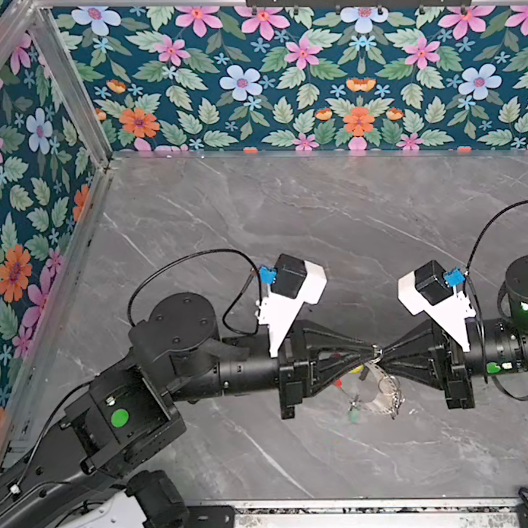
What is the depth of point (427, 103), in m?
1.17
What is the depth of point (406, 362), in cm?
58.9
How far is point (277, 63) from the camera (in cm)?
109.0
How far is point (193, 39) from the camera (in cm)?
104.0
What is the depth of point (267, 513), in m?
0.79
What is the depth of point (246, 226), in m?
1.10
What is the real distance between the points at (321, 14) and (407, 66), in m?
0.21
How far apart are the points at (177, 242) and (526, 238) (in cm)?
70.9
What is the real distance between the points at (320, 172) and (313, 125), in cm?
10.7
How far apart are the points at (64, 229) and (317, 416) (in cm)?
66.9
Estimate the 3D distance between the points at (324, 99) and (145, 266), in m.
0.51
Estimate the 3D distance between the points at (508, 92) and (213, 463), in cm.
91.0
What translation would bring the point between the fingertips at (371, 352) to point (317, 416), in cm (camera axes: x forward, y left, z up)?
31.0, 6.3, -19.0
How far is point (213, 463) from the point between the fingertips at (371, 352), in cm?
43.0
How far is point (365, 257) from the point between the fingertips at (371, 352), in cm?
50.4
